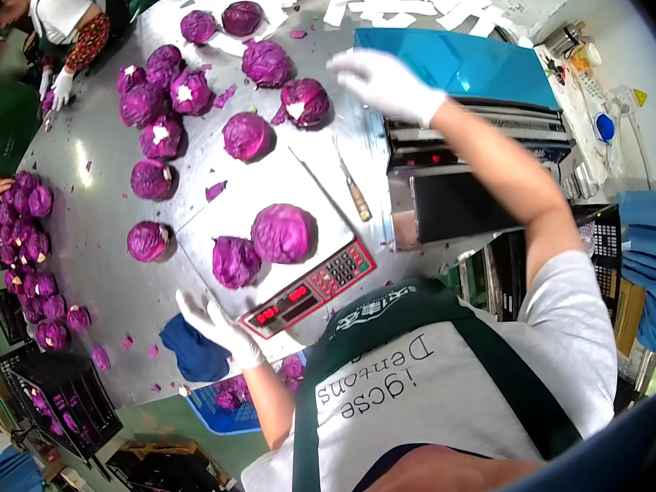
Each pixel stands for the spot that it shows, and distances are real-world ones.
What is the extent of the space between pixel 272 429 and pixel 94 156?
2.920ft

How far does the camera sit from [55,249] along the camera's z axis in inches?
23.31

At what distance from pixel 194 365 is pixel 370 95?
0.700 m

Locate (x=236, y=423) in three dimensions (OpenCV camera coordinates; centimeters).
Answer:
(-40.0, 82.2, 96.6)

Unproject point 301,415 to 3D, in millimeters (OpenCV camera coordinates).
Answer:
(-25, 195, 258)

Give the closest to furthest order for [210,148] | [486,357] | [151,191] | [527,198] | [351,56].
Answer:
[486,357] → [527,198] → [351,56] → [151,191] → [210,148]

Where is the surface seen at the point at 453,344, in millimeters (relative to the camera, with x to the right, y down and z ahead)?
(125, 95, 227)

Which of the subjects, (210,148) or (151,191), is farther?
(210,148)

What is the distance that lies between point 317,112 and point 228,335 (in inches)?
17.56

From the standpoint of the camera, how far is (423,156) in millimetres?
445

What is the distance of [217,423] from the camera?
0.958 meters

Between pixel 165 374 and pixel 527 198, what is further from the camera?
pixel 165 374

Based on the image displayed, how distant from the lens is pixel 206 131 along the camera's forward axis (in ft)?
1.845

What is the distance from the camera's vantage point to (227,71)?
54.5 centimetres

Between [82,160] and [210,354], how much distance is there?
2.421 feet

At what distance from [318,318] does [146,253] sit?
0.434m

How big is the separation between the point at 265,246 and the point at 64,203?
83.2 centimetres

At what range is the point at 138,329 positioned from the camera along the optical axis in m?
0.603

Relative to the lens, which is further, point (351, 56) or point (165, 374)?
point (165, 374)

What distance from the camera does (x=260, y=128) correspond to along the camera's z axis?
19.45 inches

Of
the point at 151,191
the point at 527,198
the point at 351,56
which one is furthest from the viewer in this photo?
the point at 151,191

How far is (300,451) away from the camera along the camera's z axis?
214 millimetres

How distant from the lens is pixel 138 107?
16.38 inches
